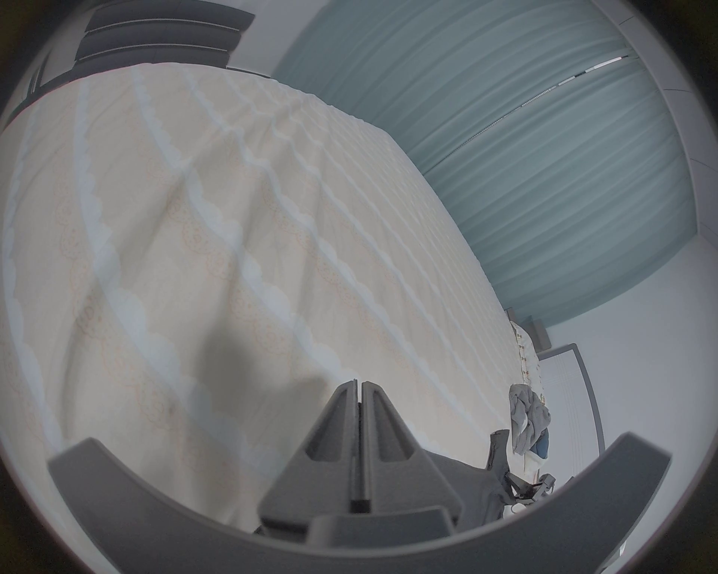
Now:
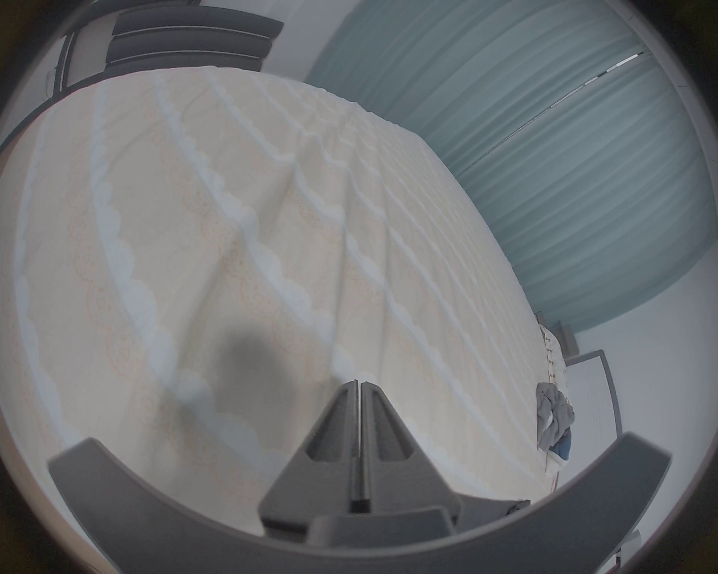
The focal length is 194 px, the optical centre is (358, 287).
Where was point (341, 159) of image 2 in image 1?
[267, 156]
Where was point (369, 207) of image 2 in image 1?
[293, 214]
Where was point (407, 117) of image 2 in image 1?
[376, 114]
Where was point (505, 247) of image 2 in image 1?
[475, 246]
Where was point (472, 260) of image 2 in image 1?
[435, 265]
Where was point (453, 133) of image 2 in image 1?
[423, 130]
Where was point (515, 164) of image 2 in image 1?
[486, 162]
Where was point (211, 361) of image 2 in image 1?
moved
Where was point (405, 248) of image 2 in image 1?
[340, 263]
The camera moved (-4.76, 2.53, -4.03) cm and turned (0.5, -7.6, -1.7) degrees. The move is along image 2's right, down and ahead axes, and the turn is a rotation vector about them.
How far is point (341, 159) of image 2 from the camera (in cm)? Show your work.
Match in image 1: (267, 156)
Lens distortion: too large to triangulate
Depth by eye ≈ 22.3 cm
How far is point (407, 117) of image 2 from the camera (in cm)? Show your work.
Match in image 1: (376, 114)
Lens distortion: too large to triangulate
Depth by eye ≈ 109.5 cm
